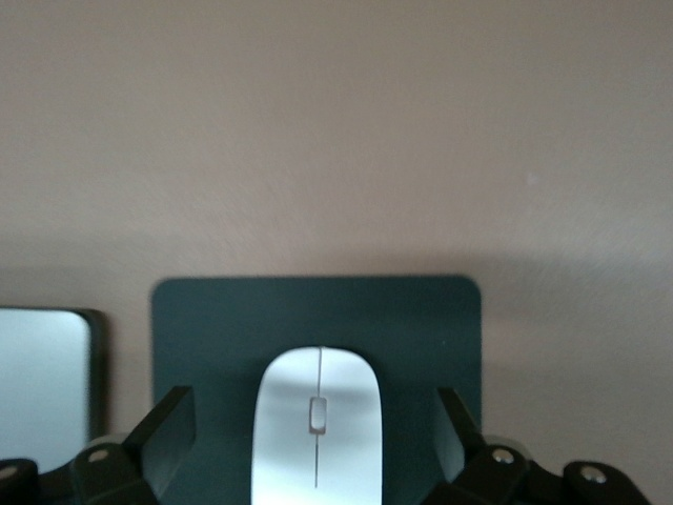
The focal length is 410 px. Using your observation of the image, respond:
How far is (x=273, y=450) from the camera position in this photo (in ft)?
0.593

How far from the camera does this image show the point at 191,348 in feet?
0.661

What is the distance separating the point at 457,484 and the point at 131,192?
19.3 centimetres

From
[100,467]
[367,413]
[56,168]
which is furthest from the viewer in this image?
[56,168]

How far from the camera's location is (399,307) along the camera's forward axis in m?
0.199

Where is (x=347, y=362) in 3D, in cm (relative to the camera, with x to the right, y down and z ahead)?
(0.4, 4.9, 19.1)

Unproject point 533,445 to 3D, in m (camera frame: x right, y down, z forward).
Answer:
(0.095, 0.092, 0.198)

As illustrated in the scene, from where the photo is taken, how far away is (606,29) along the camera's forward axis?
7.79 inches

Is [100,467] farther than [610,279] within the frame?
No

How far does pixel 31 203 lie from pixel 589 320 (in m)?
0.285

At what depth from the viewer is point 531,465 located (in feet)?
0.341

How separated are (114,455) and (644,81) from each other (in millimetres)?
265

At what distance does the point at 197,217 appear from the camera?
203 mm

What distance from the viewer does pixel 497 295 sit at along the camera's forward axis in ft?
0.651

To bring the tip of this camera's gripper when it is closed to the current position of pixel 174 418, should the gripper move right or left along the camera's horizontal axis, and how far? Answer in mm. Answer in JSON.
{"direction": "left", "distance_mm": 44}

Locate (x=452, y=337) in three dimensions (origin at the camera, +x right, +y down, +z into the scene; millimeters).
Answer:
(55, 39, 198)

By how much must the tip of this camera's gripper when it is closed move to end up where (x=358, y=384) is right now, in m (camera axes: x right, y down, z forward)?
(0.019, -0.004, 0.023)

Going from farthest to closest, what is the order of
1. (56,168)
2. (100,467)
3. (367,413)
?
(56,168)
(367,413)
(100,467)

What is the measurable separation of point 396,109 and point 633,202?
124 millimetres

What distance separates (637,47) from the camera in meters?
0.197

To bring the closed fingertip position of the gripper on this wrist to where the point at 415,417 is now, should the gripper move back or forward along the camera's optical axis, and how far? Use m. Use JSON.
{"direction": "forward", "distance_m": 0.034}

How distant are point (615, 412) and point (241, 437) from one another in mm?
184

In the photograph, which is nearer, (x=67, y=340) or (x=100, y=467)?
(x=100, y=467)

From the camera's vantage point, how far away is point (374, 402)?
18.4 cm

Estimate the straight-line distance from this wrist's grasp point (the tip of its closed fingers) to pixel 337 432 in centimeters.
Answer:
2.5

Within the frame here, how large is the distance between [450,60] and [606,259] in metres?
0.124
